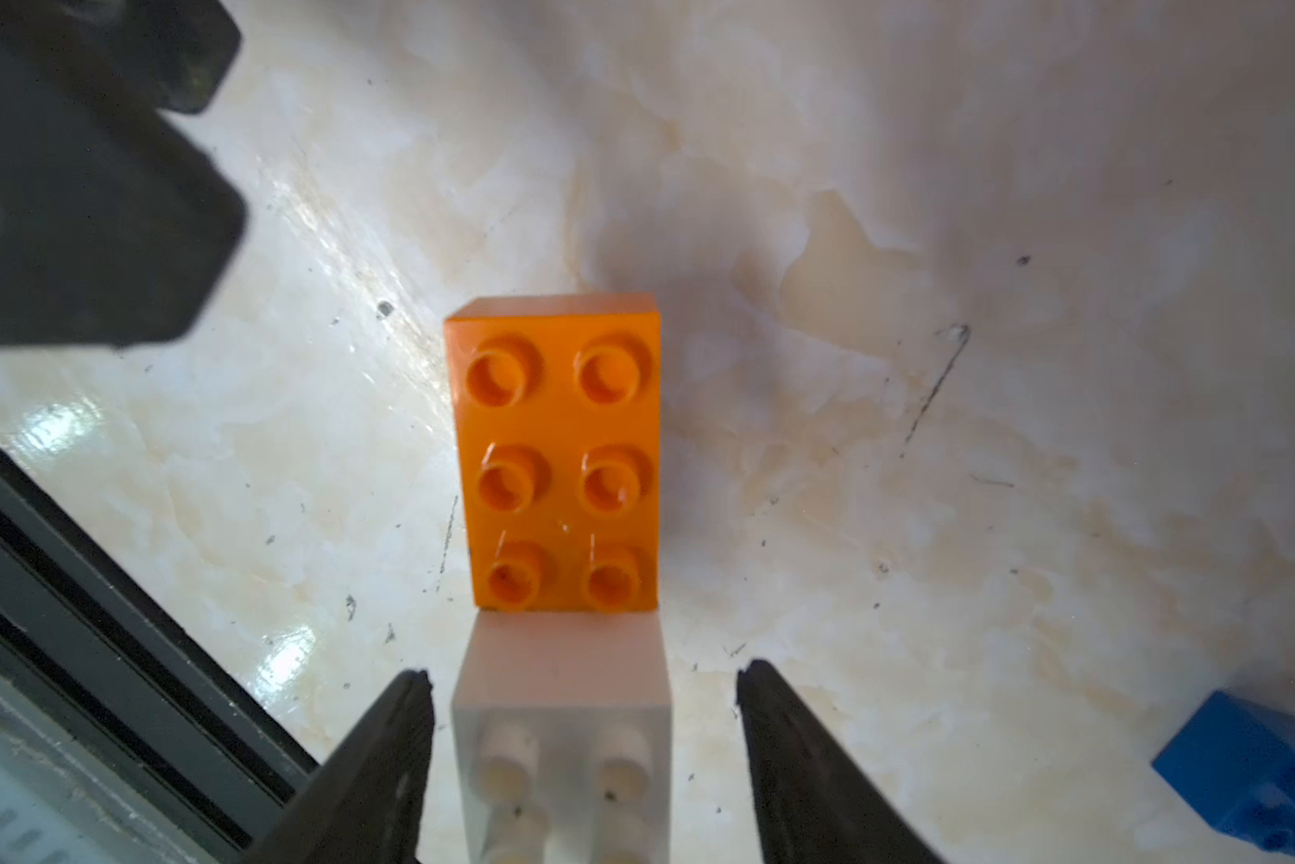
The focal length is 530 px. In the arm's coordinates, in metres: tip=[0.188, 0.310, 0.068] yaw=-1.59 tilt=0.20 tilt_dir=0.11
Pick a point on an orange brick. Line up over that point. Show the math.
Orange brick: pixel (553, 362)
Spot straight below the gripper: (590, 703)
Error right in the image ≈ -0.006 m
Error up in the image ≈ 0.058 m
Image right, in the arm's axes = (cos(yaw), sin(yaw)) = (cos(-1.59), sin(-1.59)) = (-0.019, -1.000)
Image up, in the arm's axes = (-sin(yaw), cos(yaw)) = (1.000, -0.019)
Move = error right × image right + error up × image up = -0.006 × (-0.019, -1.000) + 0.058 × (1.000, -0.019) = (0.058, 0.005) m
Target = tip + move = (0.188, 0.310) + (0.058, 0.005) = (0.246, 0.315) m
Length of the move = √(0.058² + 0.005²) = 0.058 m
Lined up already (within 0.02 m)? 0.058 ≥ 0.02, so no
